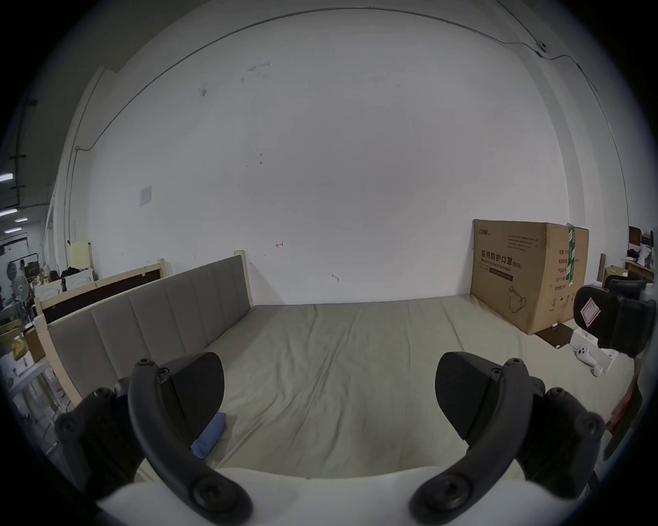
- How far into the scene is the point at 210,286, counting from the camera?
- Approximately 836 mm.
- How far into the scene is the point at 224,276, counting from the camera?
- Approximately 957 mm.
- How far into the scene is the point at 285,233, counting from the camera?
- Approximately 1163 mm.
